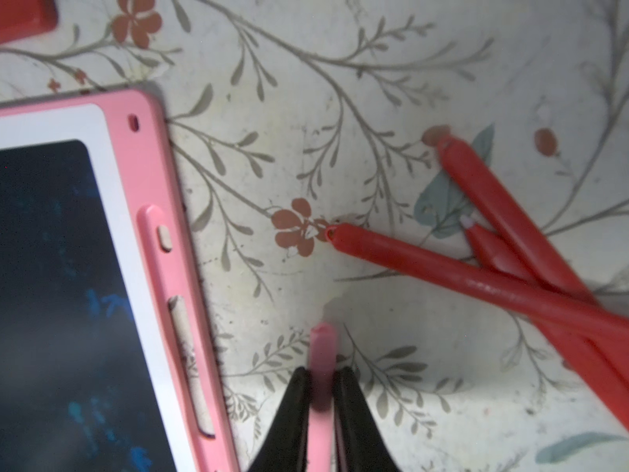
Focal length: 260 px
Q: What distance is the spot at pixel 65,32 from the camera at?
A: Around 8.3cm.
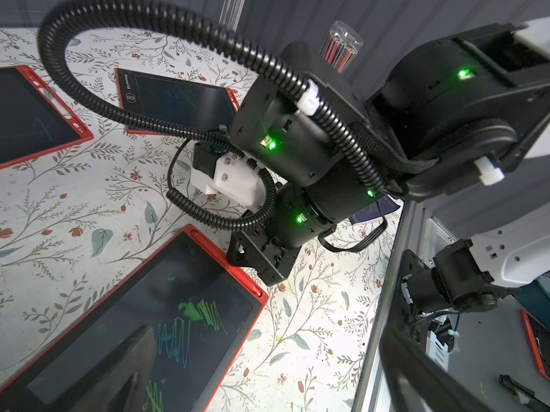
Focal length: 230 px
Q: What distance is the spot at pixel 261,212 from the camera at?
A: Around 19.4cm.
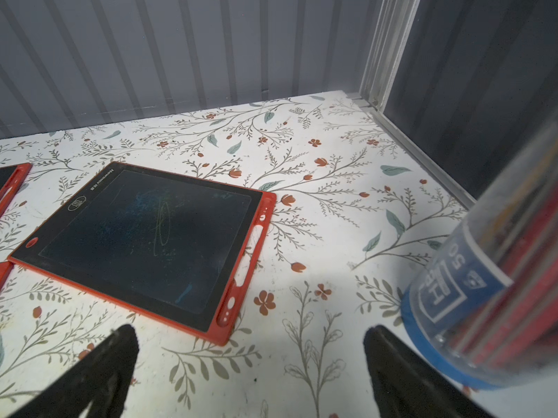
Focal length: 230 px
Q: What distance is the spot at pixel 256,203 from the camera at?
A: Around 24.4cm.
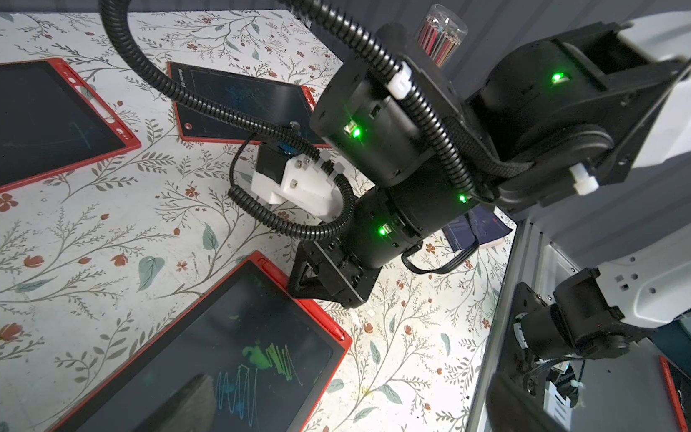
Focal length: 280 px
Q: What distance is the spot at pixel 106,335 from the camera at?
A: Around 22.3cm.
